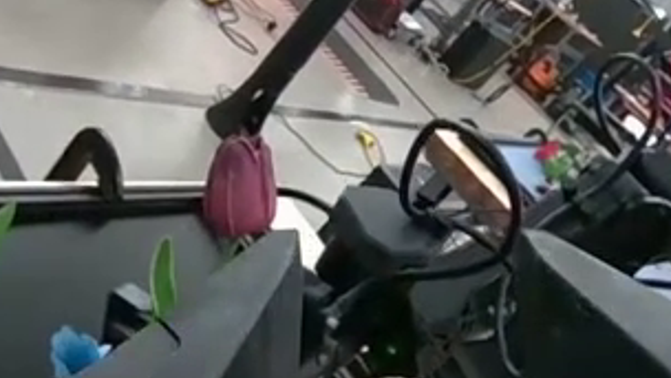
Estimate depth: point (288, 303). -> 9.0 centimeters
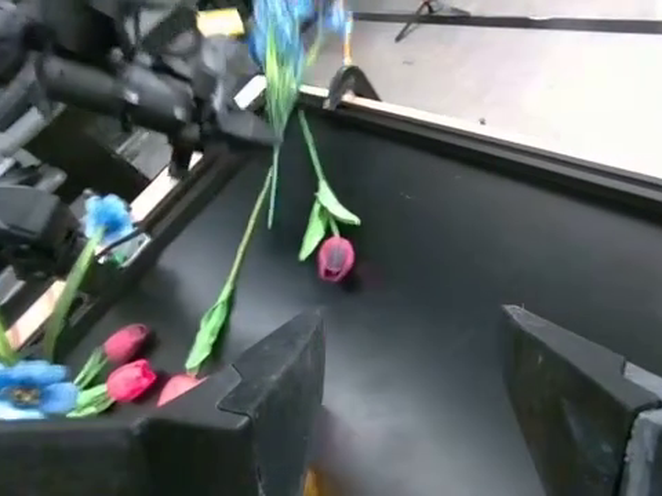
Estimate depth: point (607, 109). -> 144.4 centimeters
